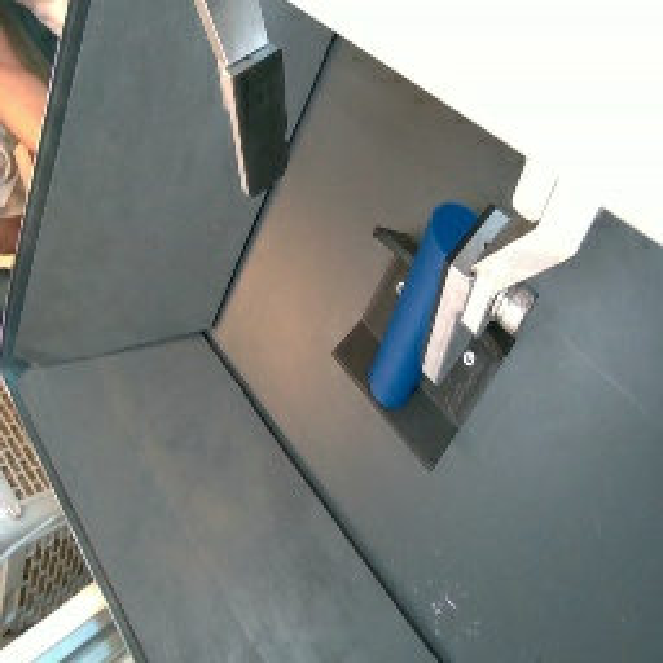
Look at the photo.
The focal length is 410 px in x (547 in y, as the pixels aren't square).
Operator: The spot at 174,216: less than 22 inches from camera? Return a boolean.
Robot: true
Operator: Check which of the spot at 312,612 and the spot at 529,521 is farther from the camera. Use a full sentence.
Robot: From the camera's viewpoint, the farther of the spot at 312,612 and the spot at 529,521 is the spot at 312,612.
Operator: Judge whether the spot at 558,578 lies more than 30 inches away from the camera. Return a boolean.
Robot: false
Operator: How far back from the lens is the spot at 555,384? Use a full sentence.
Robot: The spot at 555,384 appears at a camera distance of 12.8 inches.
Operator: Please report the distance between the lens and the spot at 317,53. Use a full sentence.
Robot: From the lens, the spot at 317,53 is about 15.7 inches away.
Operator: Judging from the image, how far is the spot at 555,384 from the spot at 174,216? Use a full sentence.
Robot: The direct distance between the spot at 555,384 and the spot at 174,216 works out to 15.5 inches.
Operator: Looking at this photo, what's the depth of the spot at 128,459? Use a full sentence.
Robot: The spot at 128,459 is at a depth of 17.8 inches.
